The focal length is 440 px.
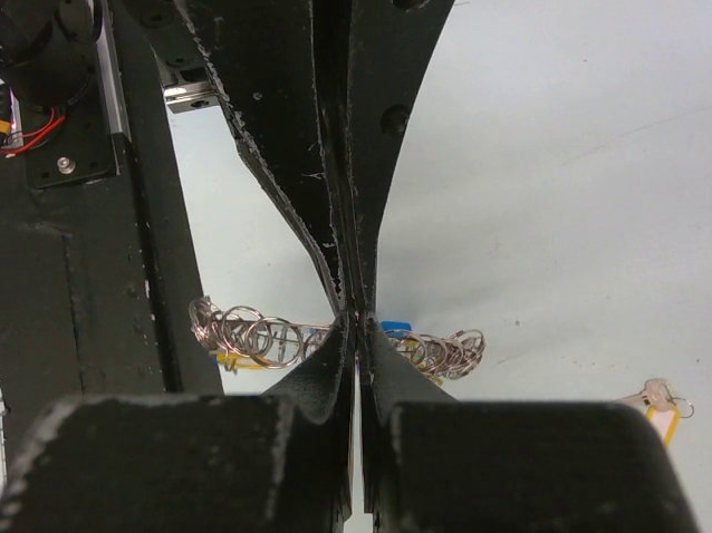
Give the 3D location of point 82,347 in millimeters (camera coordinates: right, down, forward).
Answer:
(-217, 64, 345)

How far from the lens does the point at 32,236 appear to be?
366 millimetres

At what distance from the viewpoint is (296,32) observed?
86mm

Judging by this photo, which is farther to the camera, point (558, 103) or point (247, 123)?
point (558, 103)

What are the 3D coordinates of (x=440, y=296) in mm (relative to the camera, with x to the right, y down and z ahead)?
(73, 25, 377)

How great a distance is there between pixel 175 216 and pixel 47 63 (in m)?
0.153

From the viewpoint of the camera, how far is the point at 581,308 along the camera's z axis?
382 mm

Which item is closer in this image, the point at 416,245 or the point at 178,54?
the point at 178,54

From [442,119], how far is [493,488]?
0.431 m

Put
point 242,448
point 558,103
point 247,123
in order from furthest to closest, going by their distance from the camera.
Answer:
point 558,103 → point 247,123 → point 242,448

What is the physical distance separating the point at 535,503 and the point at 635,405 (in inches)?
16.12

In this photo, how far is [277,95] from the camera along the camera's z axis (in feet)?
0.315

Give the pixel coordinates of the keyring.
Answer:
(250, 335)

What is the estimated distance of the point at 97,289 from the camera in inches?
14.07

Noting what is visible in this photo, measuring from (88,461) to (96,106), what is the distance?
0.453 m

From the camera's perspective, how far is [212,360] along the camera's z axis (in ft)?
1.164

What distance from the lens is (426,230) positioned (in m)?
0.392

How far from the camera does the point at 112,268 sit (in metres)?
0.363
